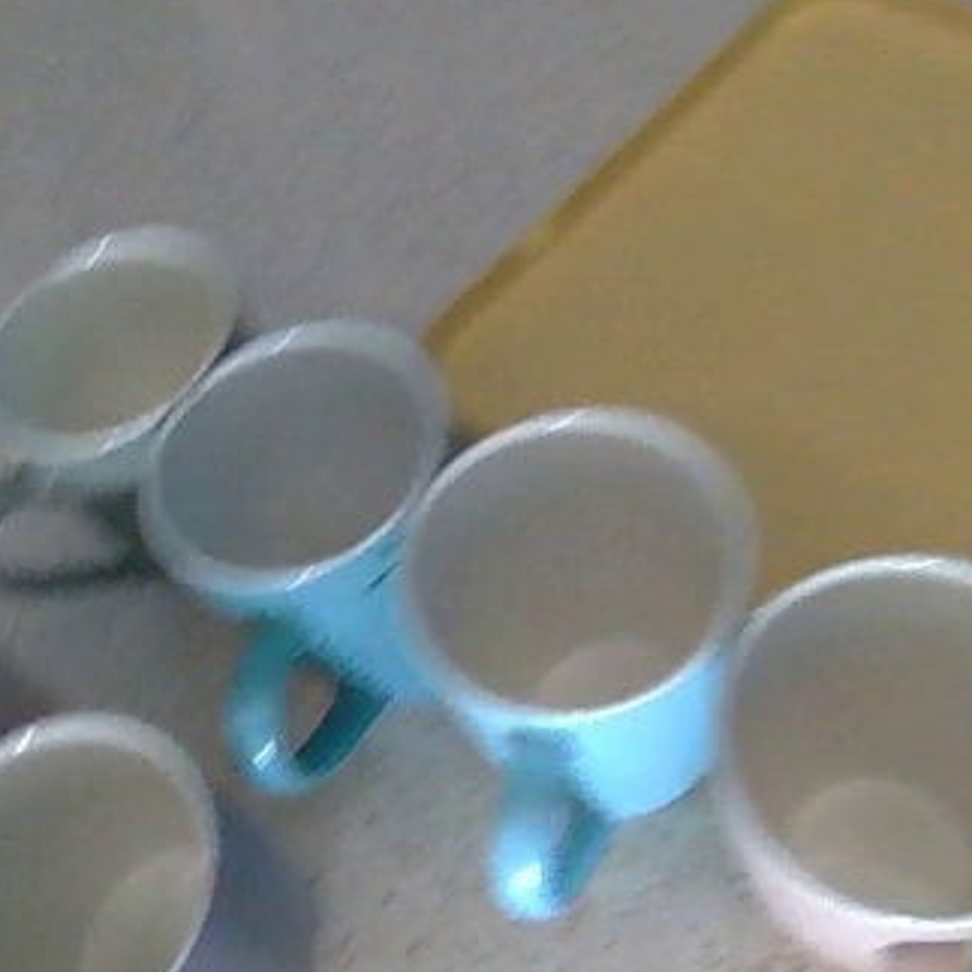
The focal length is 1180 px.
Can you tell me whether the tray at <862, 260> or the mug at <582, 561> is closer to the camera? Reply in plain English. I'd say the mug.
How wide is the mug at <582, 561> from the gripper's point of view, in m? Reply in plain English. Approximately 0.070 m.
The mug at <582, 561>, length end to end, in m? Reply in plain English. My estimate is 0.108 m.
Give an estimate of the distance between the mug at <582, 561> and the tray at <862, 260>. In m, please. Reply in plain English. I'd say 0.182 m.
